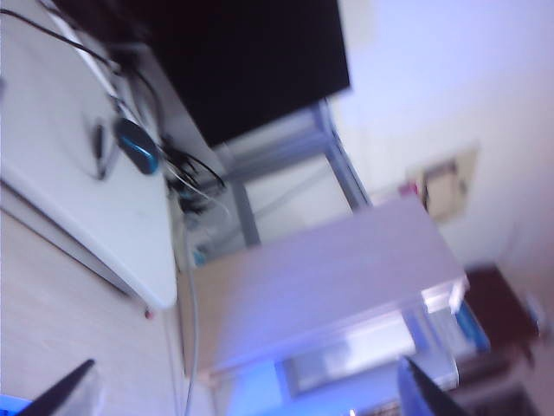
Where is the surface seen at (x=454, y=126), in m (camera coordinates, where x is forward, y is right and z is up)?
(1.183, 0.508, 0.246)

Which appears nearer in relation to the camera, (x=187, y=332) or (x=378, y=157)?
(x=187, y=332)

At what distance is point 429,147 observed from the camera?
4.024 feet

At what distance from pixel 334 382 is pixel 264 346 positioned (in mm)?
182

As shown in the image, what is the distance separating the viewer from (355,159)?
3.964ft

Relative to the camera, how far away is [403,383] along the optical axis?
9.2 cm

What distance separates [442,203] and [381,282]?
845 mm

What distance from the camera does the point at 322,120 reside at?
3.342ft

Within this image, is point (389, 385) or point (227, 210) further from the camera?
point (227, 210)

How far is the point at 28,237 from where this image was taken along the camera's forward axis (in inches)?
16.09

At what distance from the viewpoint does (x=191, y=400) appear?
2.177ft

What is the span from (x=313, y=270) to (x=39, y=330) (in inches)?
18.41

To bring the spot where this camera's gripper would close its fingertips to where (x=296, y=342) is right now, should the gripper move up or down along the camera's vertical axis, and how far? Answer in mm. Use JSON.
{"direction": "down", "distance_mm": 200}

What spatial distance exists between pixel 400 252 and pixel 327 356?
0.264 metres

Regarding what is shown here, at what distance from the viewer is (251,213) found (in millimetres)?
1036

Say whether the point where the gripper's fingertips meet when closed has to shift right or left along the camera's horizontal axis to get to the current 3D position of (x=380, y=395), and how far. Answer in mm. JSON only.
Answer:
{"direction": "right", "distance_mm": 189}

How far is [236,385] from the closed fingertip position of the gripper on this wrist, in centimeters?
79.5

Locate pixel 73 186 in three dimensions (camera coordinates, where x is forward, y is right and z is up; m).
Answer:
(0.419, -0.224, 0.024)

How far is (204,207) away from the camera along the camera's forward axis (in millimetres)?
983

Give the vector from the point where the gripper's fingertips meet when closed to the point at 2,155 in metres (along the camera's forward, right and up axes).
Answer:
(0.233, -0.225, 0.082)

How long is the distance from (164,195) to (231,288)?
0.215 meters

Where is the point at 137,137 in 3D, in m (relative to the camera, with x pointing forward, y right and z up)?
(0.594, -0.222, 0.108)

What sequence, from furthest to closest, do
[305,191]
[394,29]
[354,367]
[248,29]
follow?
1. [305,191]
2. [394,29]
3. [354,367]
4. [248,29]

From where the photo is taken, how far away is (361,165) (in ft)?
4.034

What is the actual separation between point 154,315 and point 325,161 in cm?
63.9

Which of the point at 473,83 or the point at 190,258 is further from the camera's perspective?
the point at 473,83

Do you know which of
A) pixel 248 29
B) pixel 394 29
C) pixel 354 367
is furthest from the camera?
pixel 394 29
